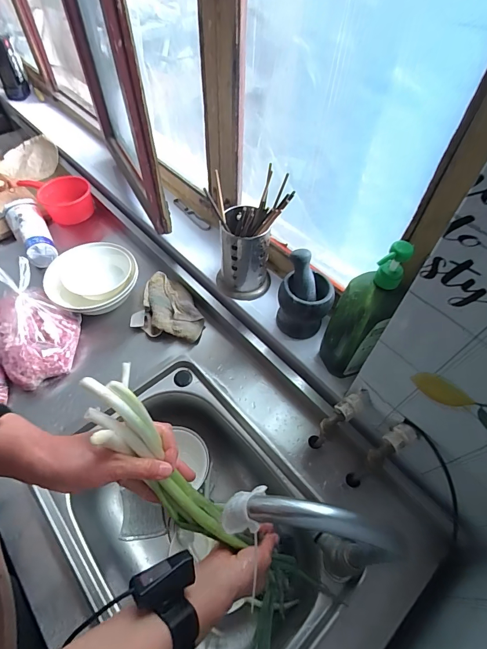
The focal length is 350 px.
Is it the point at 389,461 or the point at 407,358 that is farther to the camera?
the point at 389,461

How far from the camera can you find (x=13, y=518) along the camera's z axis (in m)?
0.563

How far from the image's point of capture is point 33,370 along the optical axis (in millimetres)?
694

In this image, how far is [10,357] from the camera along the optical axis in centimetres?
69.8

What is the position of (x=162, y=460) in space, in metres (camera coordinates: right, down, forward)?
(-0.099, 0.166, 0.427)

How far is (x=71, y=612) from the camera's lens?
519mm

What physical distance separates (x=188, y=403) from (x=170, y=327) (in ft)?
0.553

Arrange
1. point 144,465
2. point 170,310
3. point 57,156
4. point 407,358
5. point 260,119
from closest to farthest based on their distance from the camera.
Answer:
point 144,465, point 407,358, point 260,119, point 170,310, point 57,156

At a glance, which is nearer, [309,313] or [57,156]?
[309,313]

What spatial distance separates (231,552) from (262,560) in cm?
4.9

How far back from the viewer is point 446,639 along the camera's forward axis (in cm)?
47.1

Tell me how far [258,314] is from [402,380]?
0.349m

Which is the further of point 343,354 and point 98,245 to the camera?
point 98,245

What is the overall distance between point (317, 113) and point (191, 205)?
42.6 centimetres

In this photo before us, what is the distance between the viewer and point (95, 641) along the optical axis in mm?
360

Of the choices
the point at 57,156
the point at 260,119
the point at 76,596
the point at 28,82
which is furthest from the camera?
the point at 28,82

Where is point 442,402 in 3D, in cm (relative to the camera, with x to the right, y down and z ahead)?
(25.9, 10.1, 45.6)

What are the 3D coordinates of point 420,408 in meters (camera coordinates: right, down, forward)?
(0.249, 0.119, 0.494)

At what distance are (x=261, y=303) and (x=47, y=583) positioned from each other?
0.607 metres

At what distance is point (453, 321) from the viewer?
0.380 m

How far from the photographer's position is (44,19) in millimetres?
1308

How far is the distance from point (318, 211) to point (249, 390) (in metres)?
0.386

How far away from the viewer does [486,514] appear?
508mm
